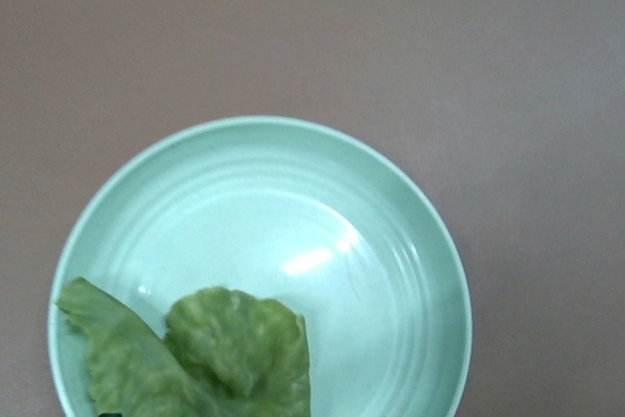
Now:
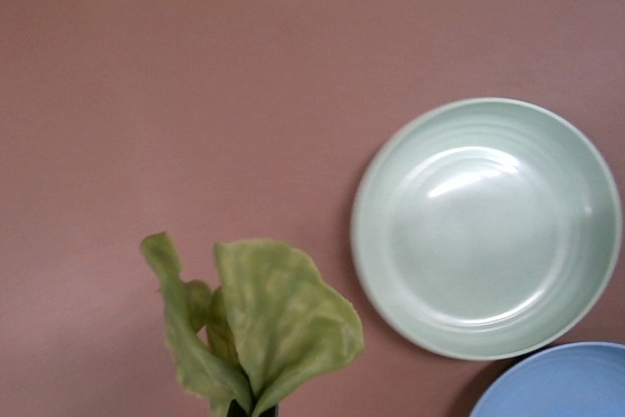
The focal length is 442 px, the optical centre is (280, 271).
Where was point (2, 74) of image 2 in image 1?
out of view
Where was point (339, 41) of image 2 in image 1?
[74, 84]
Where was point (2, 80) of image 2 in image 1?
out of view
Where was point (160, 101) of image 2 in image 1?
out of view
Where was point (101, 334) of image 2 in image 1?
out of view
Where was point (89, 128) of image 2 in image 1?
out of view
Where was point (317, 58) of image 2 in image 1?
[43, 106]
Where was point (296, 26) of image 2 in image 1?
[10, 66]
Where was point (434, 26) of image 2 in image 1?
[205, 63]
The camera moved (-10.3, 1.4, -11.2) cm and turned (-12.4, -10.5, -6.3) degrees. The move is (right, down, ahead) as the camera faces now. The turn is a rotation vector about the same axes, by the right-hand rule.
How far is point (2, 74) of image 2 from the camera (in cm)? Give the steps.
In image 1: out of view, so can't triangulate
Depth by eye ≈ 36.1 cm
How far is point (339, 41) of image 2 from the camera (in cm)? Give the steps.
In image 1: (74, 84)
Lens distortion: small
Without the rotation = (74, 84) rotated by (12.4, 10.5, 6.3) degrees = (174, -44)
Parallax in x = 174 − 339 = -165 px
Pixels from centre = 174 − 280 = -106 px
Depth = (focal length × move right − pixels from centre × move ahead) ÷ parallax = (442 × (-10.3) − (-106) × (-11.2)) ÷ (-165) = (-4552.6 − 1187.2) ÷ (-165) = -5739.8 ÷ (-165) = 34.8 cm
